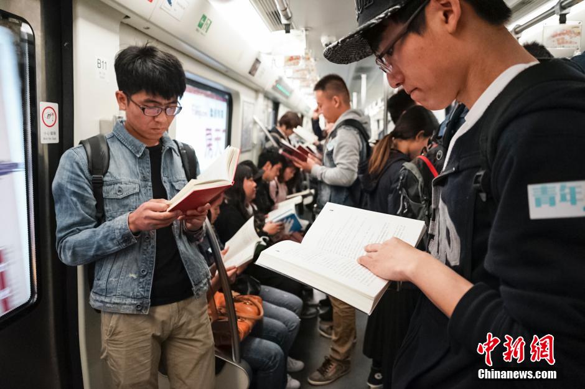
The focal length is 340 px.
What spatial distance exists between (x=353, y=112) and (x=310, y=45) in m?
2.65

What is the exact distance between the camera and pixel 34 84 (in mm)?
1395

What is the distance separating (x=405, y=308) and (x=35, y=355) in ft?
6.28

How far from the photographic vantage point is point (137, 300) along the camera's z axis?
1363mm

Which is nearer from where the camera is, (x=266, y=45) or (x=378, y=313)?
(x=378, y=313)

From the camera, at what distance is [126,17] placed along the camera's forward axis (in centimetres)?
190

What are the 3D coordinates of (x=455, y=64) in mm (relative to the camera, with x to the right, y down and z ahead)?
(358, -286, 750)

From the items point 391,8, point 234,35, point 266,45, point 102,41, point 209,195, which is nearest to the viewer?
point 391,8

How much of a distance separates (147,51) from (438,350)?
4.85ft

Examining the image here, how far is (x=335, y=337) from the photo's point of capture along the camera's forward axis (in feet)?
8.90

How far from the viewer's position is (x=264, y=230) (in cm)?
279

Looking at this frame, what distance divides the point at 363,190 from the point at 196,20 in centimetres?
181

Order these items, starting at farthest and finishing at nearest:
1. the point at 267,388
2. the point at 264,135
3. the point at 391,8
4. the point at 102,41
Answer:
1. the point at 264,135
2. the point at 267,388
3. the point at 102,41
4. the point at 391,8

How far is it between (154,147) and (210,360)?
3.47 ft

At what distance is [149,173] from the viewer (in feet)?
4.83

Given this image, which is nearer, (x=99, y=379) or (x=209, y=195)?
(x=209, y=195)

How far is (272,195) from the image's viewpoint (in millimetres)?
4508

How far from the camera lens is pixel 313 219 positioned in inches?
190

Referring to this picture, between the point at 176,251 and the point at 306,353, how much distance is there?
2014mm

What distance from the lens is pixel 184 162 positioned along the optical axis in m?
1.67

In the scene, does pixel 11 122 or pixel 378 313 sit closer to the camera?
pixel 11 122

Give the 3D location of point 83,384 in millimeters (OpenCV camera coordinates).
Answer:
(-1081, 986, 1765)

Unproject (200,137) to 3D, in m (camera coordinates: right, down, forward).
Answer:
(-1.04, -0.64, 3.86)
